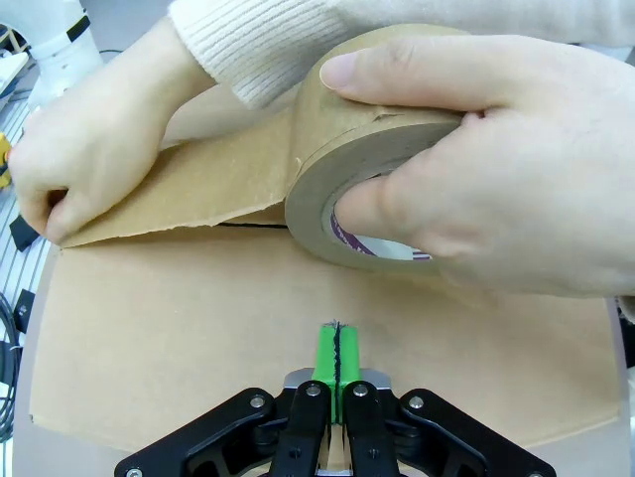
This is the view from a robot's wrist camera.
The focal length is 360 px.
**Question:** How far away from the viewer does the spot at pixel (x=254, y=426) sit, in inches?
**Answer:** 3.6 in

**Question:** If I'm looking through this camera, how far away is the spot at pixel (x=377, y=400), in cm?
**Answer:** 9.7 cm

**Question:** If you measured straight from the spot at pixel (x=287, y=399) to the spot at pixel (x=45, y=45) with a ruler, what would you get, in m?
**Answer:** 0.625 m

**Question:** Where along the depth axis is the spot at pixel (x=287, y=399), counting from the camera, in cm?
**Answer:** 10.2 cm

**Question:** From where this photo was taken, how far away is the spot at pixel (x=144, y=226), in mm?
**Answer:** 189 mm

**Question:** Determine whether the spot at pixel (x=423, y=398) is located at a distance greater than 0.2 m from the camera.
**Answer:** No

